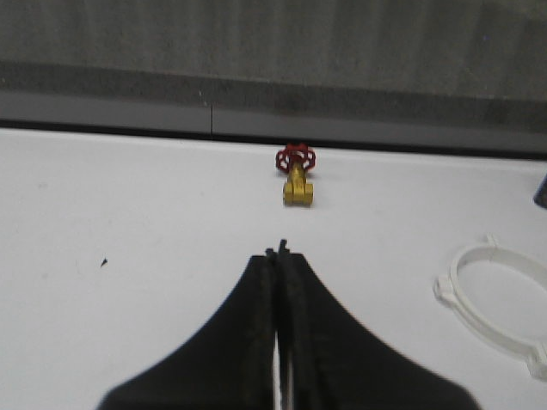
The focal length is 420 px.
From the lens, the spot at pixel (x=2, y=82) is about 21 inches away.
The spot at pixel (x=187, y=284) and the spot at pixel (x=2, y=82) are 15 inches apart.
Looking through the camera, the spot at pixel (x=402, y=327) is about 15 inches away.
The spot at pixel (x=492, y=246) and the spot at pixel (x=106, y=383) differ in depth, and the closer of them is the spot at pixel (x=106, y=383).
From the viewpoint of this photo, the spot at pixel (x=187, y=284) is 16 inches away.
